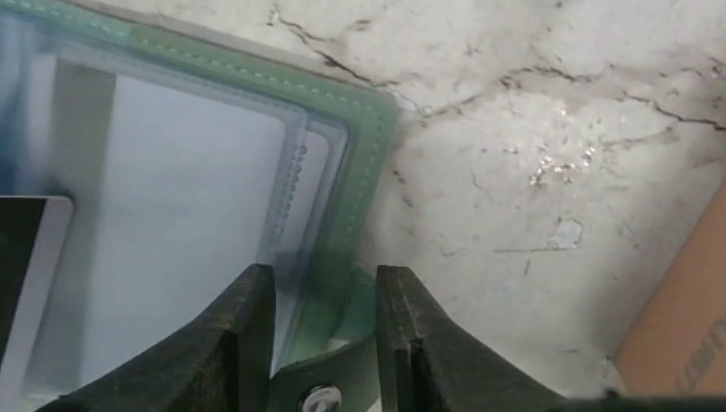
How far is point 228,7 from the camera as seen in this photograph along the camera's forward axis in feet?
0.466

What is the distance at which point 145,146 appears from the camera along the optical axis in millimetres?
150

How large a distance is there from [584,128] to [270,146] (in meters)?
0.069

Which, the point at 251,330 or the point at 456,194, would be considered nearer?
the point at 251,330

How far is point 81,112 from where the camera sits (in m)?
0.147

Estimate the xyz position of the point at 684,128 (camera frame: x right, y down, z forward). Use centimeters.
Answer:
(6.9, -1.7, 14.7)

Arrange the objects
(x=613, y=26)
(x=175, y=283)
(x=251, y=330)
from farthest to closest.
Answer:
(x=175, y=283) → (x=613, y=26) → (x=251, y=330)

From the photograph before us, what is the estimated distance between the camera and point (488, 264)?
0.163 meters

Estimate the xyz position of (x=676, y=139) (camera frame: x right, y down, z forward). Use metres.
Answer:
(0.068, -0.014, 0.148)

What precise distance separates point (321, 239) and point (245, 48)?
1.81 inches

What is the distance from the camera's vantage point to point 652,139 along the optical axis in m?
0.148

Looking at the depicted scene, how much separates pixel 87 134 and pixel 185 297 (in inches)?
1.73

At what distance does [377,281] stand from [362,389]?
25 mm

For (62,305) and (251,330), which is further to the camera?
(62,305)

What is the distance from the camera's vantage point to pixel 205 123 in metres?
0.149

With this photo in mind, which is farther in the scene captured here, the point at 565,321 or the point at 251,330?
the point at 565,321

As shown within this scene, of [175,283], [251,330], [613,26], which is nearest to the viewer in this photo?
[251,330]

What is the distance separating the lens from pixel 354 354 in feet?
0.508

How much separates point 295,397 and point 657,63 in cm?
10.4

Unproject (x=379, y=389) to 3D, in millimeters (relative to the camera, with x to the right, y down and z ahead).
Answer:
(4, 42, 159)

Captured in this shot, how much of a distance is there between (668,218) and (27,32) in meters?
0.146

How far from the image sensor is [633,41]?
14.0 centimetres

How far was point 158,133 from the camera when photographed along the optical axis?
149 millimetres
